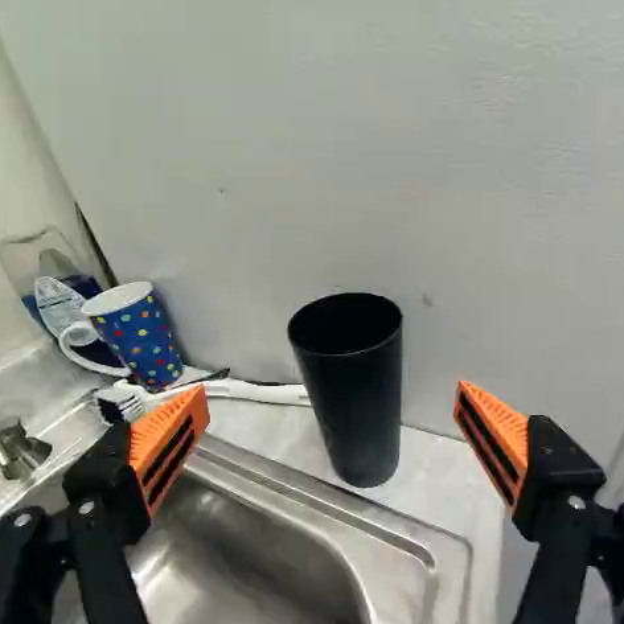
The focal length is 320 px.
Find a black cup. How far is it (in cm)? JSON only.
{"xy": [344, 333], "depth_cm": 28.7}
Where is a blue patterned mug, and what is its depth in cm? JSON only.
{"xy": [126, 313], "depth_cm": 39.8}
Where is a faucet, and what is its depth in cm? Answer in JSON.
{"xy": [15, 452], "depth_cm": 36.2}
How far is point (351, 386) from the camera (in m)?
0.226
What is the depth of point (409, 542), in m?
0.258
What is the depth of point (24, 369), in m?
0.437
